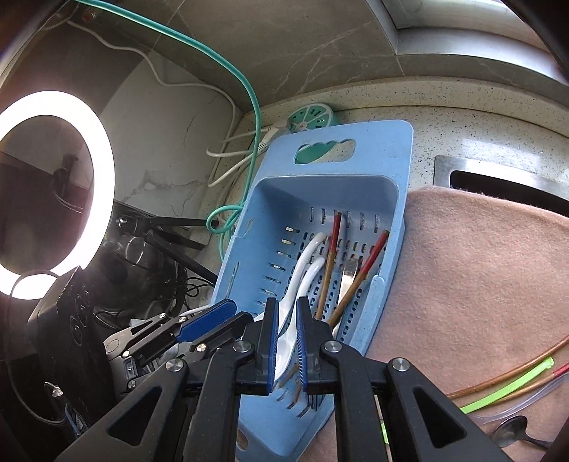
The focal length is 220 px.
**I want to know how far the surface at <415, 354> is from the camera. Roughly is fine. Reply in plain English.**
About 14 cm.

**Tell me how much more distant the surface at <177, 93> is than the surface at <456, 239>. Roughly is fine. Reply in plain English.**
It's 16 cm farther away.

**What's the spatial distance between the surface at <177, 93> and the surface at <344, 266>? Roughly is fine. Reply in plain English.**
It's about 42 cm.

